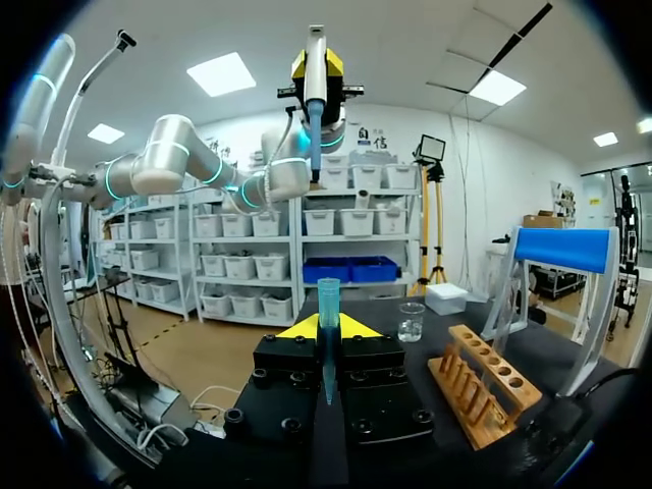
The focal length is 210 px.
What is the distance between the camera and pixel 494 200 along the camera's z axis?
2.349m

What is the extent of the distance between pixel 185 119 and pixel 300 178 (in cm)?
33.7

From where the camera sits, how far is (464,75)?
145.0 centimetres

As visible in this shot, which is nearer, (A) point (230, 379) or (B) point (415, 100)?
(A) point (230, 379)

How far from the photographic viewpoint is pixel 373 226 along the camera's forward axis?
200.5 centimetres

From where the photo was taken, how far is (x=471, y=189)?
2366mm

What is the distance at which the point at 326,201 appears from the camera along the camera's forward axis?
2313 mm

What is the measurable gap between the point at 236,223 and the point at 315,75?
2.011 meters

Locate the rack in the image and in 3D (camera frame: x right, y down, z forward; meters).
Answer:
[482, 385], at (0.212, 0.206, 0.188)

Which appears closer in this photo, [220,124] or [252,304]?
[252,304]

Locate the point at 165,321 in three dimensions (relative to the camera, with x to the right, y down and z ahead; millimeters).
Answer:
(-1958, 993, 1854)

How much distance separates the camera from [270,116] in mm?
2423

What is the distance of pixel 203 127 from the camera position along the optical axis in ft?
8.065

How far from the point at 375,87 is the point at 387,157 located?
2.860 ft

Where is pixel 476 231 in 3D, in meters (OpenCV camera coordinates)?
(1.933, -0.081, 2.382)

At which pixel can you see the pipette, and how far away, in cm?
(316, 82), 19.1 cm

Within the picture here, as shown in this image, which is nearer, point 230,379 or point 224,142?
point 230,379

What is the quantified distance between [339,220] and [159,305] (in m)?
2.530

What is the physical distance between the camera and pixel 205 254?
240.8 cm
